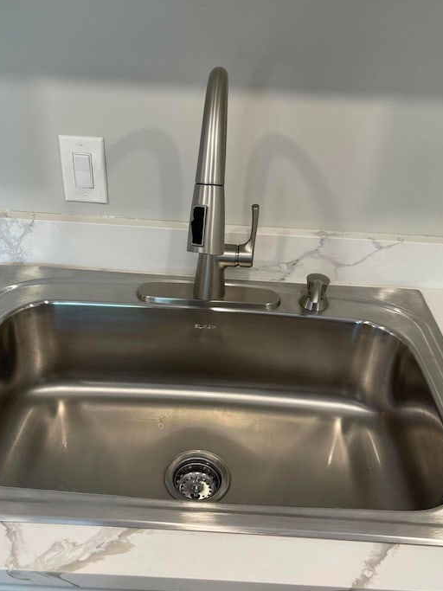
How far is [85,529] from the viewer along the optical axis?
57 cm

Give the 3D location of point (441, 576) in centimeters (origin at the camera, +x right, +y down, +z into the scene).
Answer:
(22, 28, 55)

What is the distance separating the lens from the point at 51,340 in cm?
95

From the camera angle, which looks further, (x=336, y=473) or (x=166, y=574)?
(x=336, y=473)

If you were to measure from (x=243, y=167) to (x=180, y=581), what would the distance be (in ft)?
2.11

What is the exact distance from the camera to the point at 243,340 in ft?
3.13

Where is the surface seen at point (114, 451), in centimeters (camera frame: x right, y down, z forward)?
(-17, 25, 86)

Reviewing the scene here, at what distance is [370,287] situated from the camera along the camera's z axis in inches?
38.9

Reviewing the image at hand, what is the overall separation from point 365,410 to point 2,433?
61 centimetres

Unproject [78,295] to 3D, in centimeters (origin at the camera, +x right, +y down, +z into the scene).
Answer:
(-25, 0, 93)

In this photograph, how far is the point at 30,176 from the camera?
0.95 m

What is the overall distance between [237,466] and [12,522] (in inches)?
15.0

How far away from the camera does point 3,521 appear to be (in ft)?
1.87

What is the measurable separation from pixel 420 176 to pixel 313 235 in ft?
0.67

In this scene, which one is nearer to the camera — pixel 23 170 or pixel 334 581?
pixel 334 581

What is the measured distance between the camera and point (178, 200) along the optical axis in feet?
3.15

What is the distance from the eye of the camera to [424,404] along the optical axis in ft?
2.64

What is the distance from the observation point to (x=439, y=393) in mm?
771

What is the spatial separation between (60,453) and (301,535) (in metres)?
0.44

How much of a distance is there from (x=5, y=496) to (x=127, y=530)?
143 mm
